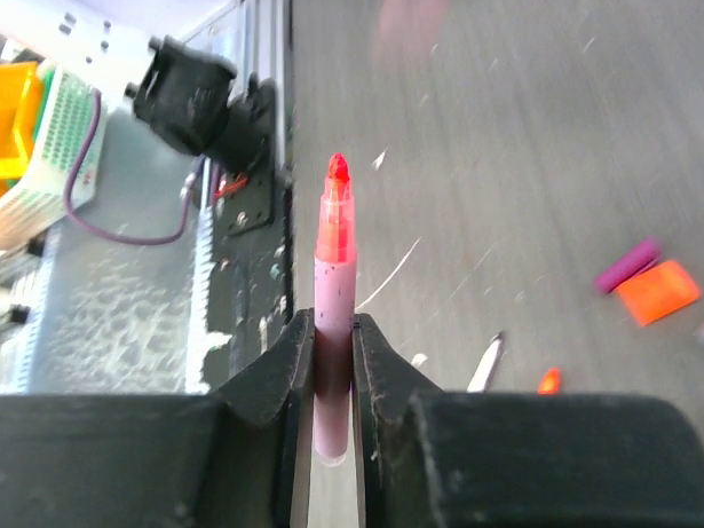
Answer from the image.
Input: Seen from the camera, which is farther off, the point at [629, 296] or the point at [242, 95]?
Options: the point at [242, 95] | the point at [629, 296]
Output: the point at [242, 95]
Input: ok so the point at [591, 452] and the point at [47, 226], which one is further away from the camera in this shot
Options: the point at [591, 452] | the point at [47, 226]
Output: the point at [47, 226]
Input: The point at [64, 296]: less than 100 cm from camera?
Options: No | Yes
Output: Yes
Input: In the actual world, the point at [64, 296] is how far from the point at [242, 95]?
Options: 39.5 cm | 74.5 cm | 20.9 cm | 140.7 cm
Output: 39.5 cm
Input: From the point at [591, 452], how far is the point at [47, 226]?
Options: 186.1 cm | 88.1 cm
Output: 88.1 cm
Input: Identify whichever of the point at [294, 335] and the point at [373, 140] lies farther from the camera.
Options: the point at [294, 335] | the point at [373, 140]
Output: the point at [373, 140]
